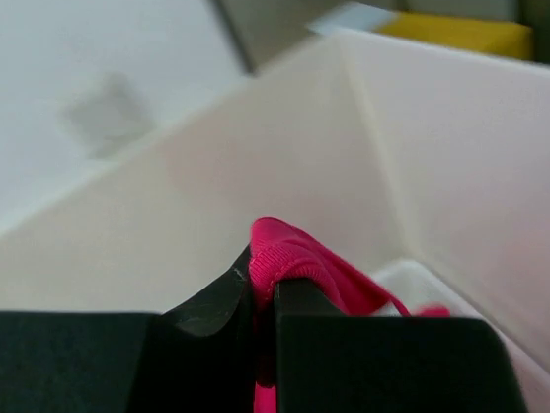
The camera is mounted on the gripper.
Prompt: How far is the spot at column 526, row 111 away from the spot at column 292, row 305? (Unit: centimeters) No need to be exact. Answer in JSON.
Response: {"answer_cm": 35}

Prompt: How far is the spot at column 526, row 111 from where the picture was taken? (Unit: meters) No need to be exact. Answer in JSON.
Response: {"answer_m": 0.34}

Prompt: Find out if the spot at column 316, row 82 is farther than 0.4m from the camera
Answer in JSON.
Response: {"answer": true}

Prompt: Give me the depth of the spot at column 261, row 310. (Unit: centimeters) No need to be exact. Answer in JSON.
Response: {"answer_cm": 10}

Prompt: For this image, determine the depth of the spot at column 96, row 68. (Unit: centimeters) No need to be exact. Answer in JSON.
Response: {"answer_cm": 74}

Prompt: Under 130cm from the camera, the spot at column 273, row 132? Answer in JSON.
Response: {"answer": true}

